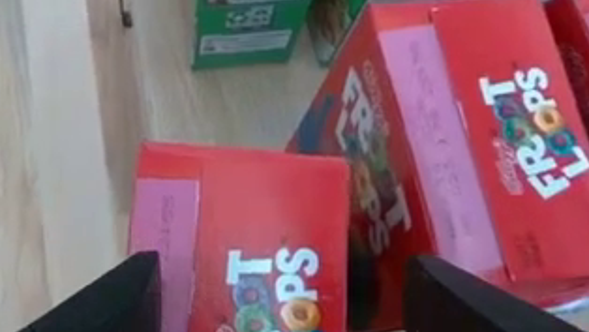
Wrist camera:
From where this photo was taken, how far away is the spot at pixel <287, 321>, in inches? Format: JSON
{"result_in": 4.4}
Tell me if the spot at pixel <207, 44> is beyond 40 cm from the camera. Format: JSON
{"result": false}
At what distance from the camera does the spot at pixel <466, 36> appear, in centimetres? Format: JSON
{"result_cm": 13.9}
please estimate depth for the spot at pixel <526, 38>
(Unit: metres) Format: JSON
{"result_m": 0.141}
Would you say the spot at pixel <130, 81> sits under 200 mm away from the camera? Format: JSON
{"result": false}
